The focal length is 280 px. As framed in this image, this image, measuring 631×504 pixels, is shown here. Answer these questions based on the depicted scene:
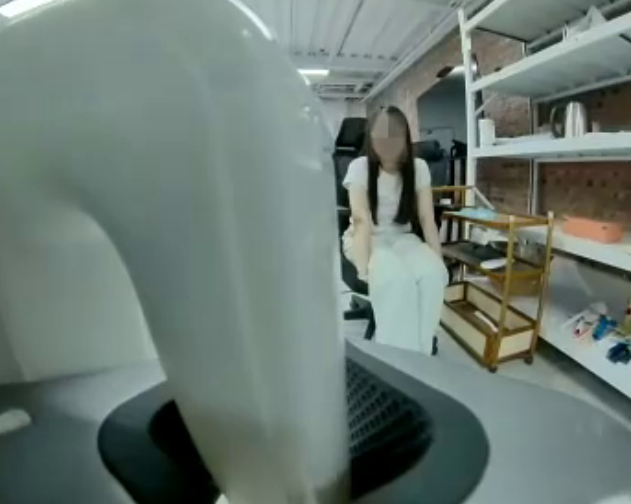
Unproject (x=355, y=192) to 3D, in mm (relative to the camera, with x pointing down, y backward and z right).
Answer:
(-251, -1155, 173)

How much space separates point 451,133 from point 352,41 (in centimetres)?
236.0

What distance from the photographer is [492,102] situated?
1926mm

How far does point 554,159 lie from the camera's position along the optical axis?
1422mm

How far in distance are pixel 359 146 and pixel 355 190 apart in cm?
43.2

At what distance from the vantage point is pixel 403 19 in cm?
257.3

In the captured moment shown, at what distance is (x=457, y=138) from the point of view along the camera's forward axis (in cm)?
202.0

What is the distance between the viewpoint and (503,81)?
1178mm

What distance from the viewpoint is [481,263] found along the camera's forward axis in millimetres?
1173

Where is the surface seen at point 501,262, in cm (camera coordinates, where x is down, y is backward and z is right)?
(6.8, -115.1, 84.0)

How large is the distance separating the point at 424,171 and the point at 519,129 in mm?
1318

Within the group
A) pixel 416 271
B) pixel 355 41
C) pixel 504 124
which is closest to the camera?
pixel 416 271

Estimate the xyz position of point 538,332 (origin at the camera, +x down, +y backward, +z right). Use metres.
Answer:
(0.393, -1.084, 0.999)

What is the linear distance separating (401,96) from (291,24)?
1.884 m

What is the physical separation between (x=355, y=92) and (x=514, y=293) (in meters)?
4.332

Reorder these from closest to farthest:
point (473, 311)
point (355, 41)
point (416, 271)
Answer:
point (416, 271), point (473, 311), point (355, 41)

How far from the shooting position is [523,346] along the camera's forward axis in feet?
3.677

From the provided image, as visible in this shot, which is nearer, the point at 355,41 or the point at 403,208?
the point at 403,208

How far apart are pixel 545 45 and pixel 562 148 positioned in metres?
1.109

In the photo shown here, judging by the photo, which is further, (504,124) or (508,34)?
(504,124)

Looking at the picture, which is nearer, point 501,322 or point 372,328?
point 501,322

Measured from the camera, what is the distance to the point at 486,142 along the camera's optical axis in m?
1.394

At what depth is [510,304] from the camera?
1347 millimetres
